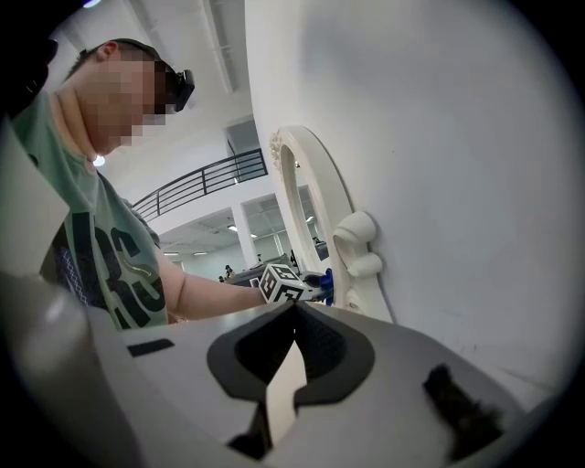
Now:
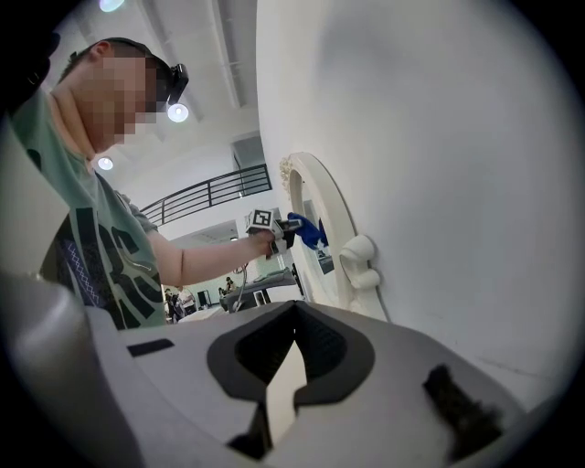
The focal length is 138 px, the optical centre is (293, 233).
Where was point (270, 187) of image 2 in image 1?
[265, 172]
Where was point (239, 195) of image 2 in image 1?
[235, 181]
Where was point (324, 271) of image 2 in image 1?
[321, 258]
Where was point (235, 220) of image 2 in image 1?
[231, 208]
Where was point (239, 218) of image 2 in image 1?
[236, 206]
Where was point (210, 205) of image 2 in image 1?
[205, 193]
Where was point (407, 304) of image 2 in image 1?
[413, 295]
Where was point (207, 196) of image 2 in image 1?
[201, 184]
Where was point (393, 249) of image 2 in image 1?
[398, 229]
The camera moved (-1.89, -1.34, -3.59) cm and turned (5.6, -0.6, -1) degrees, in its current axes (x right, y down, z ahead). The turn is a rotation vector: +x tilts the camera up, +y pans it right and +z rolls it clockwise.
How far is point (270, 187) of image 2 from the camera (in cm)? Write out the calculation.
In image 1: (265, 172)
Lens distortion: small
With the camera's turn undone = (265, 172) rotated by (-5.6, 0.6, 1) degrees = (268, 187)
Disparity in x = 268 - 270 = -2 px, too small to triangulate
Depth by eye ≈ 317.7 cm
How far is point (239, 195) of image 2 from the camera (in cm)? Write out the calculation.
In image 1: (235, 181)
Lens distortion: small
With the camera's turn undone = (235, 181) rotated by (-5.6, 0.6, 1) degrees = (239, 195)
Disparity in x = 239 - 239 = 0 px, too small to triangulate
Depth by eye ≈ 309.6 cm
